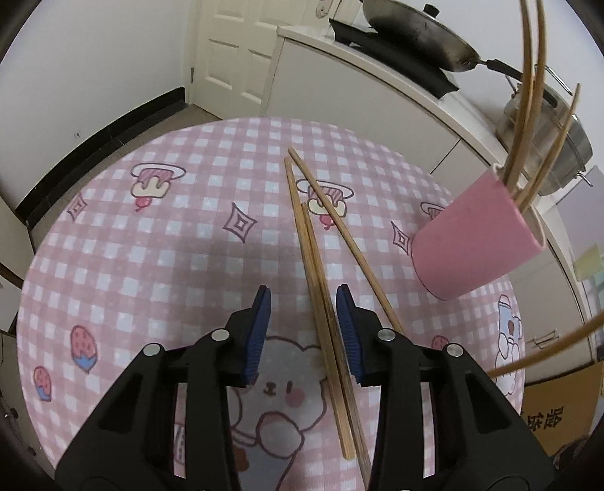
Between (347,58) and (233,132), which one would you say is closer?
(233,132)

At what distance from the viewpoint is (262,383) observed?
117 mm

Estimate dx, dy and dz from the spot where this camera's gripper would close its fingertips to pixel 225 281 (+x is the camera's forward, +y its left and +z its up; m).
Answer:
(0.013, 0.051, 0.004)

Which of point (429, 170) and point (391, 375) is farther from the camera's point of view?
point (429, 170)

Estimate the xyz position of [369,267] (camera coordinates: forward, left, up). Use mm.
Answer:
(176, -51, -27)

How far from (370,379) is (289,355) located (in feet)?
0.268

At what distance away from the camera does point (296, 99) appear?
1.399ft

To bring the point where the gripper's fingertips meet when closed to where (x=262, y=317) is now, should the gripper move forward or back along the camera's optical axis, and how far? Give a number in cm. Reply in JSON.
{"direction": "back", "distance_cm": 3.4}

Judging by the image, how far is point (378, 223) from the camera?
0.205 m

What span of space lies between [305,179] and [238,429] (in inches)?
7.99

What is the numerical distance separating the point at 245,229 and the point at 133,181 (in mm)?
111

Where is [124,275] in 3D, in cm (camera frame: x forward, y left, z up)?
(12.2, 12.1, -2.9)

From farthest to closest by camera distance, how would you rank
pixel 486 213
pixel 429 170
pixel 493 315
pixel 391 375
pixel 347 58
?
pixel 429 170 > pixel 347 58 > pixel 493 315 > pixel 486 213 > pixel 391 375

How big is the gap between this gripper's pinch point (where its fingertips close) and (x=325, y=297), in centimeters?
3.1

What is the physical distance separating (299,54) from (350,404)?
0.510 metres

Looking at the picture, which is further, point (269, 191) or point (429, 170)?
point (429, 170)

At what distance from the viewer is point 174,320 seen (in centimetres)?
12.1

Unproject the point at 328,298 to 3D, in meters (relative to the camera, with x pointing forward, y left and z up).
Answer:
(0.156, -0.017, -0.045)

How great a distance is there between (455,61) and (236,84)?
1092 millimetres

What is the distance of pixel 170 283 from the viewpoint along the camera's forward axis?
131 mm

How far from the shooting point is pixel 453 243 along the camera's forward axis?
15.2cm

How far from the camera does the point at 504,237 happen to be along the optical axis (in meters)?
0.112

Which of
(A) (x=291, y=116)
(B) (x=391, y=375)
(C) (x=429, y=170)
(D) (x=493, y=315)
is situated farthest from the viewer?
(A) (x=291, y=116)

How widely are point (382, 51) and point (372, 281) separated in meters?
0.406

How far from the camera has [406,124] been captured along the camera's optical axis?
1.150ft

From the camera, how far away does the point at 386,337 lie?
7.5 cm

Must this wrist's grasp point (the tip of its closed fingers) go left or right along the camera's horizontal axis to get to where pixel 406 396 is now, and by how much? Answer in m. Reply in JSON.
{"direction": "right", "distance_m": 0.027}
